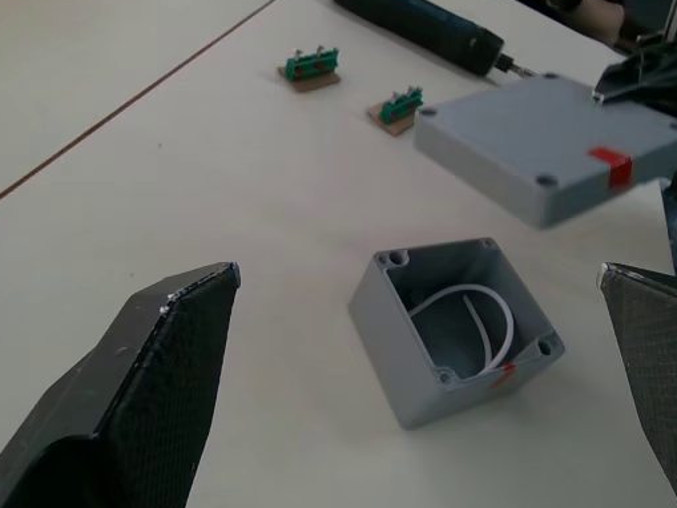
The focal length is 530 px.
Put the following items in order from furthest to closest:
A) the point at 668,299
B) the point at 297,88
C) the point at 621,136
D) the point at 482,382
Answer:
the point at 297,88
the point at 482,382
the point at 621,136
the point at 668,299

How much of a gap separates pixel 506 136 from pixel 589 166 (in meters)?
0.03

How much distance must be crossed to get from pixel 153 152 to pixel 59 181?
5.3cm

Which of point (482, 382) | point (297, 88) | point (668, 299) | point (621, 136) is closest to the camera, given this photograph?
point (668, 299)

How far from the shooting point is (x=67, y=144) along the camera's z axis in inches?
11.50

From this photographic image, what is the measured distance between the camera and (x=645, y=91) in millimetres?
200

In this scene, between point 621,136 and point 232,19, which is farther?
point 232,19

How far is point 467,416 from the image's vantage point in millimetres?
251

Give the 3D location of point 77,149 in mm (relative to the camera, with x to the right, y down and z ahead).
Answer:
(-143, -58, 291)

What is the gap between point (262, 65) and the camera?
392 millimetres

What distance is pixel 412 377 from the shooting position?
0.22m

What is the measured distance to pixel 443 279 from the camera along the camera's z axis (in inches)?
10.85

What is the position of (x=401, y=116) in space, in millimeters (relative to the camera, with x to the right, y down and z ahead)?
(47, -103, 386)

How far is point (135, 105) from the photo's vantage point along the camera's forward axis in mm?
326

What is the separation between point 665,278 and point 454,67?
439 millimetres

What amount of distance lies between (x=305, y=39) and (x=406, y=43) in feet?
0.34

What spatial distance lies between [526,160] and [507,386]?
0.13 metres

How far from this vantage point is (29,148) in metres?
0.28

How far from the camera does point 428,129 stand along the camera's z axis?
18.8cm

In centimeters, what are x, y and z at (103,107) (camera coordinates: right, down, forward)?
(-14.1, -8.9, 31.8)

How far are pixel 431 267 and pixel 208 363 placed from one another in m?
0.19

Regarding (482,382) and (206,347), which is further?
(482,382)

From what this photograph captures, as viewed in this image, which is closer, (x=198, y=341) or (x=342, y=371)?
(x=198, y=341)
